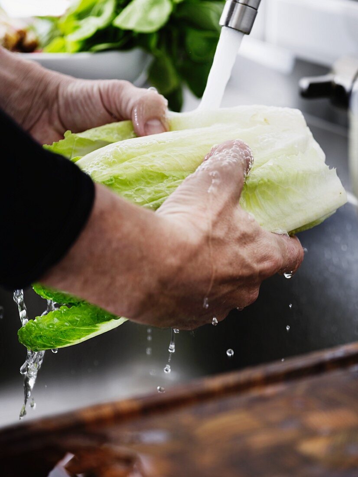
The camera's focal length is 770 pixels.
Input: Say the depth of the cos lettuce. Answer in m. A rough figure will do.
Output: 0.56
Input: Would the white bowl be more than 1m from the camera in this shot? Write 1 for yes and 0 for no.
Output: 0
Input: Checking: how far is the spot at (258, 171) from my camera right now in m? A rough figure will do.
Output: 0.57
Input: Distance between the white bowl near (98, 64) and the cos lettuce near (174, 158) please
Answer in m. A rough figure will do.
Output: 0.33
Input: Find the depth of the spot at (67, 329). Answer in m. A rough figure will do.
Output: 0.55
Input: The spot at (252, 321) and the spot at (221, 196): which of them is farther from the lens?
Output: spot at (252, 321)
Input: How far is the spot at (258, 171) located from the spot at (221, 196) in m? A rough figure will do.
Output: 0.07
